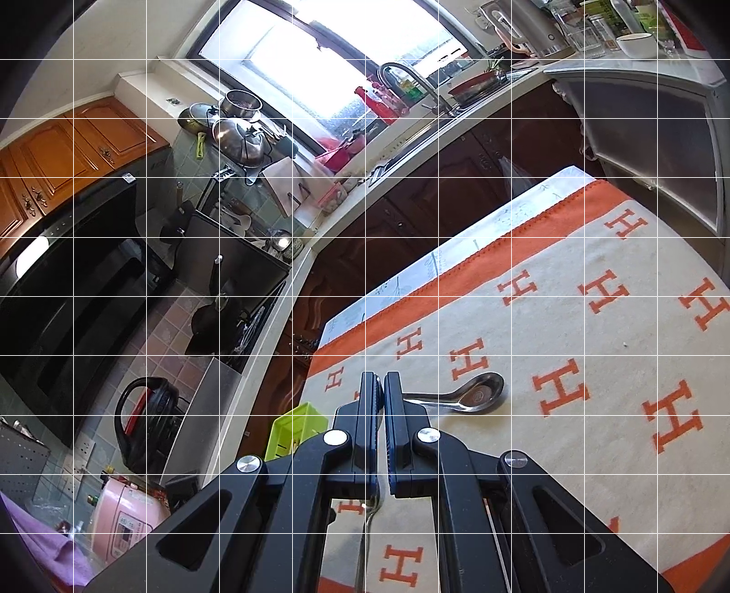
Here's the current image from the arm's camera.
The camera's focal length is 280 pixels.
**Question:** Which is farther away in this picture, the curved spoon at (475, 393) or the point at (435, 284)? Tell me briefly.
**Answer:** I'd go with the point at (435, 284).

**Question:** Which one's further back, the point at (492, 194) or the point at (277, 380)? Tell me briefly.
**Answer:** The farther one is the point at (492, 194).

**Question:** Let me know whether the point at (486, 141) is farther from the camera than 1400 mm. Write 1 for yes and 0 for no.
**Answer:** 0

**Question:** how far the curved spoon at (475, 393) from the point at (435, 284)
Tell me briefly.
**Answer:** Estimated: 225 mm.

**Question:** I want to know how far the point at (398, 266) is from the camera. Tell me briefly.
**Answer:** 1052 mm.

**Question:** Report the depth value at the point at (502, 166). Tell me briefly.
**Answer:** Approximately 745 mm.

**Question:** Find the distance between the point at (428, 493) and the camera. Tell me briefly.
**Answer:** Around 67 mm.

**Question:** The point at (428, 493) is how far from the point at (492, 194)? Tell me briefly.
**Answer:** It's about 958 mm.

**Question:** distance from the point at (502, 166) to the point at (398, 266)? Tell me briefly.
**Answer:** It comes to 532 mm.

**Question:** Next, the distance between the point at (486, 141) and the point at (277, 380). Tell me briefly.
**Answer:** About 936 mm apart.

